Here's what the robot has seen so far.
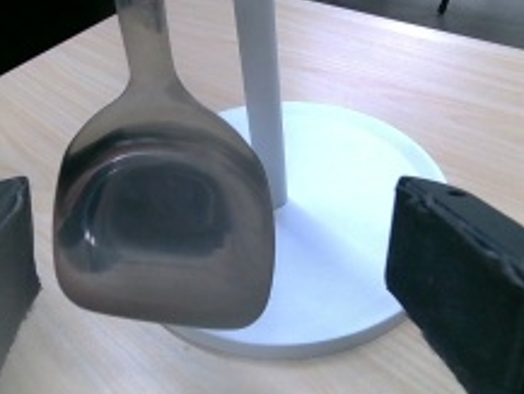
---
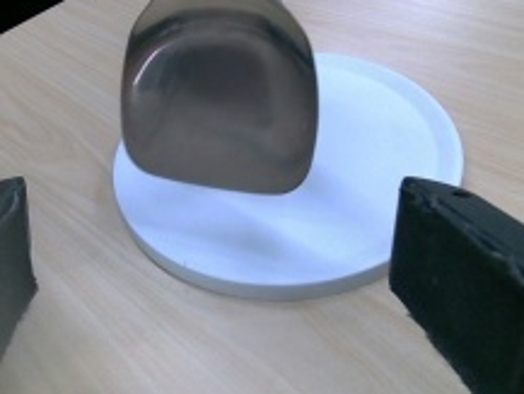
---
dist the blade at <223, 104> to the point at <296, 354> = 0.118 meters
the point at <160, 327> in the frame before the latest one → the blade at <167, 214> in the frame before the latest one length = 0.164 meters
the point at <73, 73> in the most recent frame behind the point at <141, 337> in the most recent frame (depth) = 0.179 meters
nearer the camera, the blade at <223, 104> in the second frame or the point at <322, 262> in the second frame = The blade at <223, 104> in the second frame
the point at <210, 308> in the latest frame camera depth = 0.268 meters
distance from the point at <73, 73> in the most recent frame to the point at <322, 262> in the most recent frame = 0.292 meters
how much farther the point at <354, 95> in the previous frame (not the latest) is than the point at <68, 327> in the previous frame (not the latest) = 0.140 meters
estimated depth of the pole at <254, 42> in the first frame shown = 0.253 meters
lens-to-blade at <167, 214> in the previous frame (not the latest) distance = 0.145 meters
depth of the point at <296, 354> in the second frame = 0.249 meters
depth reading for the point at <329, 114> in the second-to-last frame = 0.398 meters
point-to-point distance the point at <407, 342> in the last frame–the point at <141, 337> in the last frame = 0.124 meters
